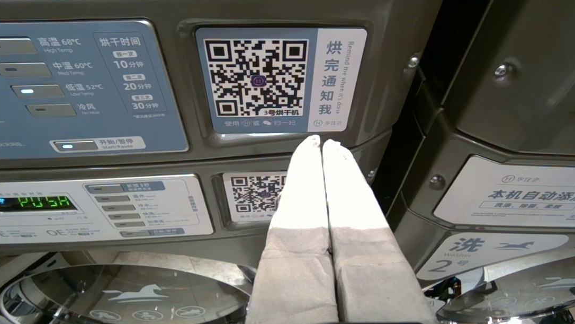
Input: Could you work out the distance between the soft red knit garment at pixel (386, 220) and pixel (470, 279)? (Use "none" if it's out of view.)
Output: none
Input: Find a QR label. Give the pixel, then the depth in millimeters. (Use "none" if it's out of view.)
Output: (260, 77), 234 millimeters
